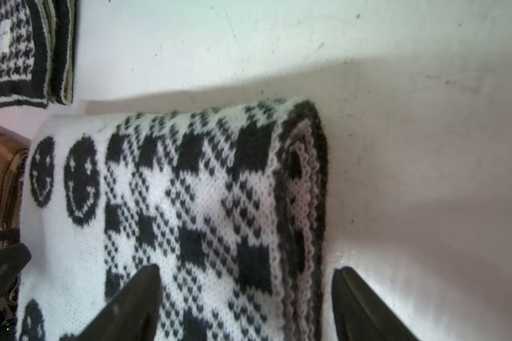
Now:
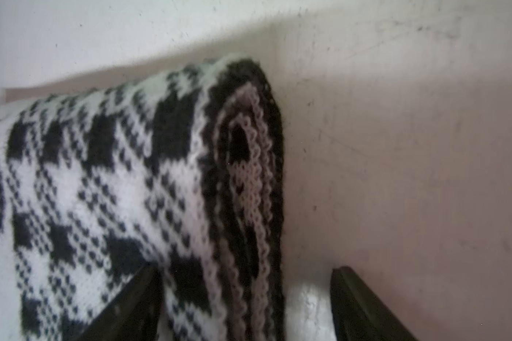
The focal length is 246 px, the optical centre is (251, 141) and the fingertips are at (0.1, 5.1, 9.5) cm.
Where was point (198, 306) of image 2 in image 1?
[259, 288]
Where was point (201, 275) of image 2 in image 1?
[267, 260]
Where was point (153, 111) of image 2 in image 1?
[236, 134]
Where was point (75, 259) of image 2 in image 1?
[156, 243]
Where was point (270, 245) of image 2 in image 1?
[314, 247]
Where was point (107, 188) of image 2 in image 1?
[189, 187]
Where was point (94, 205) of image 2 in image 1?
[176, 201]
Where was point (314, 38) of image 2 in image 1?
[357, 82]
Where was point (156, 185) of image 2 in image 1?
[235, 188]
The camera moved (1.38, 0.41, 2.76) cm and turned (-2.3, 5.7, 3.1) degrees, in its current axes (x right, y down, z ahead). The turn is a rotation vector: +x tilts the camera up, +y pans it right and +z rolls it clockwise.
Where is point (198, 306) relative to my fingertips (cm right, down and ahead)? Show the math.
Match in image 1: (259, 288)
Lens distortion: small
Corrected for the turn = (259, 288) rotated by (2.3, -5.7, -3.1) degrees = (242, 275)
Shift in x = 242 − 198 = 44 px
Pixels from centre = 242 − 251 = -9 px
Depth = (focal length × move right − pixels from centre × move ahead) ÷ shift = (246 × 1.38 − (-9) × 2.76) ÷ 44 = (339.48 − (-24.84)) ÷ 44 = 364.32 ÷ 44 = 8.3 cm
Right of the camera ≈ -1.8 cm
Down from the camera ≈ 5.2 cm
From the fingertips = (right, down, depth) − fingertips = (-1.8, 5.2, 8.3) − (0.1, 5.1, 9.5) = (-1.9, 0.1, -1.2) cm
If I closed now, would that point be between the fingertips? yes
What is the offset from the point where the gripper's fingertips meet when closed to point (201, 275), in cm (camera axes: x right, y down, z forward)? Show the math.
Match in image 1: (267, 260)
Lens distortion: small
Corrected for the turn = (267, 260) rotated by (2.3, -5.7, -3.1) degrees = (248, 247)
Shift in x = 248 − 201 = 47 px
Pixels from centre = 248 − 251 = -3 px
Depth = (focal length × move right − pixels from centre × move ahead) ÷ shift = (246 × 1.38 − (-3) × 2.76) ÷ 47 = (339.48 − (-8.28)) ÷ 47 = 347.76 ÷ 47 = 7.4 cm
Right of the camera ≈ -1.5 cm
Down from the camera ≈ 3.8 cm
From the fingertips = (right, down, depth) − fingertips = (-1.5, 3.8, 7.4) − (0.1, 5.1, 9.5) = (-1.6, -1.3, -2.1) cm
If I closed now, would that point be between the fingertips? no
